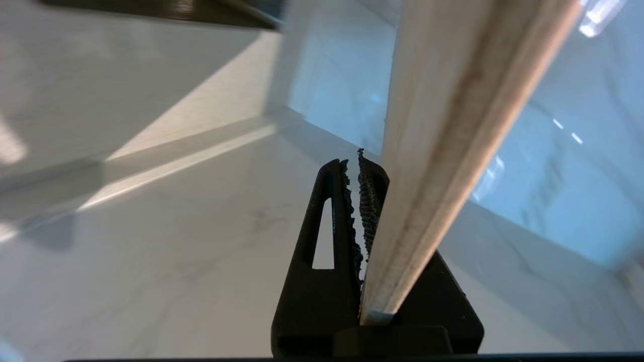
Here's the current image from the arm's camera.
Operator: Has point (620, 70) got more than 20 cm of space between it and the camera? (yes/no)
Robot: yes
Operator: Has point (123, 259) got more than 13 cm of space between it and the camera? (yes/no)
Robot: yes
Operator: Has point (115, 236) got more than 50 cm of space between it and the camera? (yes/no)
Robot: no
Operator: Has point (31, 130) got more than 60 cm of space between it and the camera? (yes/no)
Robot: no
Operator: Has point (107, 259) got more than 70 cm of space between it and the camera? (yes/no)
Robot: no
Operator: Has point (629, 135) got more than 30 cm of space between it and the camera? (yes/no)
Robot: yes
